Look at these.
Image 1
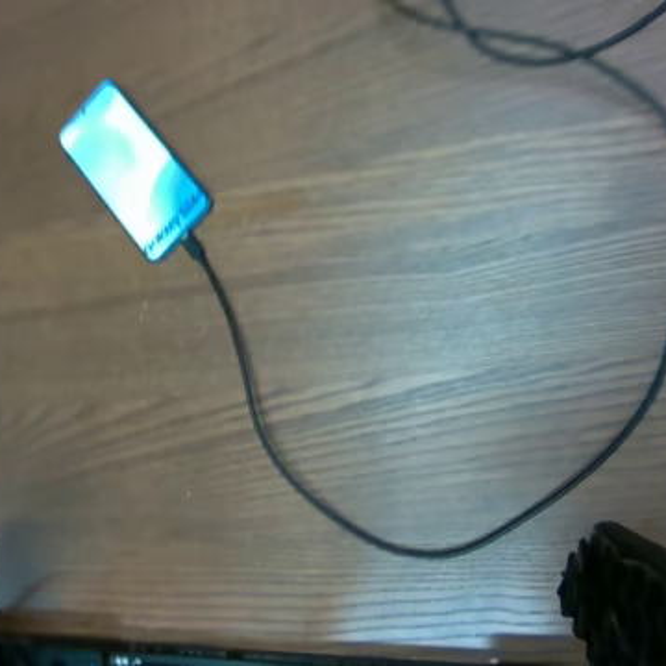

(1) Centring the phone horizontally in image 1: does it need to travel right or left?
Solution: right
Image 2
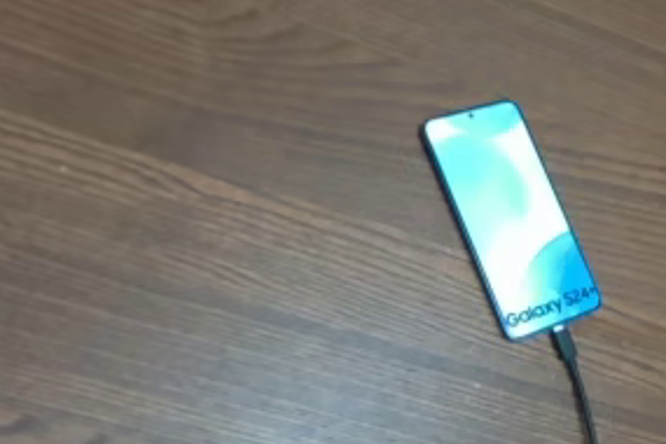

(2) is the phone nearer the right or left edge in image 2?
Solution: right
